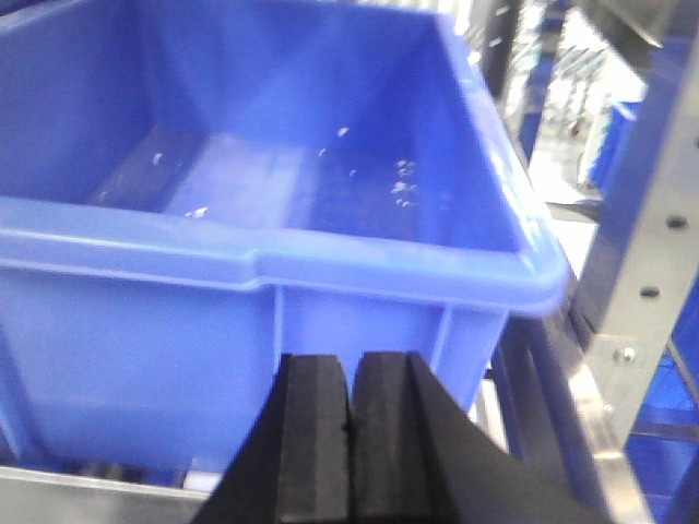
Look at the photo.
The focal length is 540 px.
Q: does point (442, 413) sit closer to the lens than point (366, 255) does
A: yes
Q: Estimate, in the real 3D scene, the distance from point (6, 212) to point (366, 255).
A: 13.2 cm
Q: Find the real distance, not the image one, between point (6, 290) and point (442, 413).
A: 19.6 cm
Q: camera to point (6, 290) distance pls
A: 21.6 cm
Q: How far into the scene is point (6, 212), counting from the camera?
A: 19.7 cm
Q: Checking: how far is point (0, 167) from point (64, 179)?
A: 8.2 cm
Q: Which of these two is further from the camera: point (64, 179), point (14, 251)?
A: point (64, 179)
